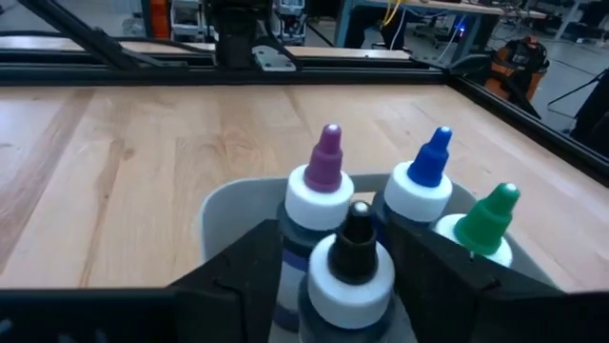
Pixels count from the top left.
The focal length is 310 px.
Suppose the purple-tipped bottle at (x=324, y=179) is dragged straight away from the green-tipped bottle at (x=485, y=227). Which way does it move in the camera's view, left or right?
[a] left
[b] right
[a]
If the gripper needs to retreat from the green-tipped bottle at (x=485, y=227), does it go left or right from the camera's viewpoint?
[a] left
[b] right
[a]
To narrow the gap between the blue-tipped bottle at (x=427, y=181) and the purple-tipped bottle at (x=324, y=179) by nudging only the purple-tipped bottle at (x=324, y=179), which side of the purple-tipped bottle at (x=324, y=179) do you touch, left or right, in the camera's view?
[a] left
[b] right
[a]
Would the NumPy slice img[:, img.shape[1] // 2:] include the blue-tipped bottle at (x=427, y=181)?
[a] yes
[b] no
[a]
